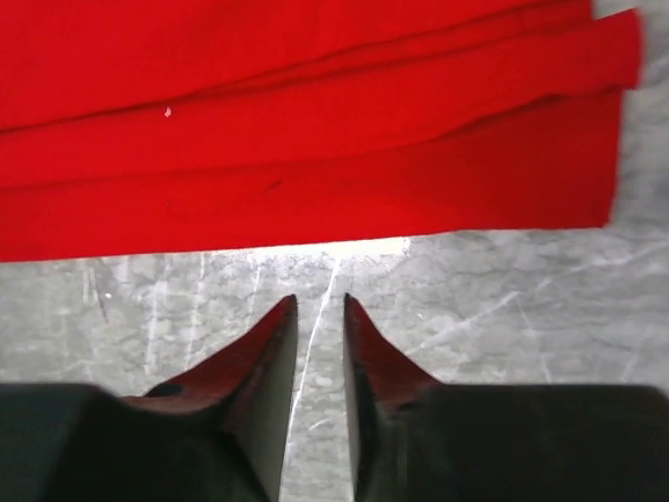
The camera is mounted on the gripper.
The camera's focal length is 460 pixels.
[INFO] the surface at (271, 376) compared to the surface at (448, 57), nearer: the surface at (271, 376)
[INFO] the surface at (464, 37) compared to the surface at (67, 79), nearer: the surface at (464, 37)
[INFO] the surface at (275, 450) compared to the surface at (341, 102), nearer: the surface at (275, 450)
